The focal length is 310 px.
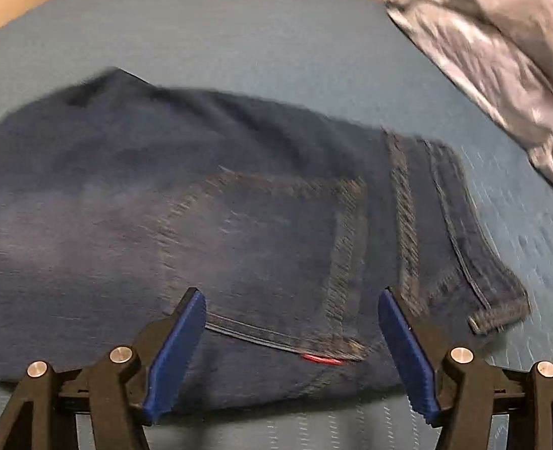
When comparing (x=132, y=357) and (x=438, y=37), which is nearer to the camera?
(x=132, y=357)

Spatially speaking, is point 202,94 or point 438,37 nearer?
point 202,94

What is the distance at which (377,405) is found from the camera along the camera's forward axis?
0.167m

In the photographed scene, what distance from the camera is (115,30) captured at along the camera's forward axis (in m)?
0.484

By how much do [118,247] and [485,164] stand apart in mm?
447

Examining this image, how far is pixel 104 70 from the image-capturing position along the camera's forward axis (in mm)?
371

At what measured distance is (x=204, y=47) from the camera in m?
0.447

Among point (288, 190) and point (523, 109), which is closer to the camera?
point (288, 190)

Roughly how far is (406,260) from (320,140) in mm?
122

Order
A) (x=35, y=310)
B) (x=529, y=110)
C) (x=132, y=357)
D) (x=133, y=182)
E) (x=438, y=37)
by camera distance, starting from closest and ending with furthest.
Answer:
(x=132, y=357) < (x=35, y=310) < (x=133, y=182) < (x=529, y=110) < (x=438, y=37)

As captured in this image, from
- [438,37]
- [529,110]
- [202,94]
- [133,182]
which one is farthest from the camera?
[438,37]

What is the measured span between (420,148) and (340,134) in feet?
0.253

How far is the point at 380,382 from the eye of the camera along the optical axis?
0.150m

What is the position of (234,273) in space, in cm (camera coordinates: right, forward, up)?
(-2.4, 17.8, -2.8)

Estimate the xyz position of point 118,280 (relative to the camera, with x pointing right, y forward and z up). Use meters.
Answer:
(-0.093, 0.167, -0.033)

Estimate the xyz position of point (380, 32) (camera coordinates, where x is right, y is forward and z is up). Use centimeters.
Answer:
(27.9, 71.1, 53.0)

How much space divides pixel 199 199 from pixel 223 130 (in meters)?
0.075

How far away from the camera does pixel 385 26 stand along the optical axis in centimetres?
78.0

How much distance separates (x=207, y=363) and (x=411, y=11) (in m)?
1.041

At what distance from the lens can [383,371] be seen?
152mm

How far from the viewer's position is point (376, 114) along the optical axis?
38.3 centimetres

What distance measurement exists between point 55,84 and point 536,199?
0.724 meters

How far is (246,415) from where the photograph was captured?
0.509ft
